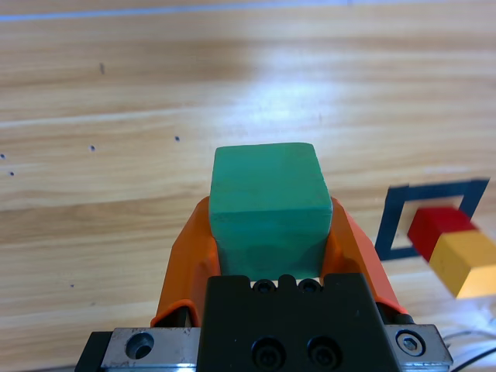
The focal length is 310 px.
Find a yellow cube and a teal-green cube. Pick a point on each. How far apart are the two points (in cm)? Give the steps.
Yellow cube: at (462, 261), depth ≈ 24.8 cm
Teal-green cube: at (271, 211), depth ≈ 10.3 cm
Offset in the image plane ≈ 17.6 cm
Depth offset = 24.8 - 10.3 = 14.5 cm
Straight-line distance = √(offset in the image plane² + depth offset²) = √(17.6² + 14.5²) = 22.8 cm
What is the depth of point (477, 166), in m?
0.28
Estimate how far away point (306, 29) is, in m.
0.21
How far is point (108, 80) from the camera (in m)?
0.21
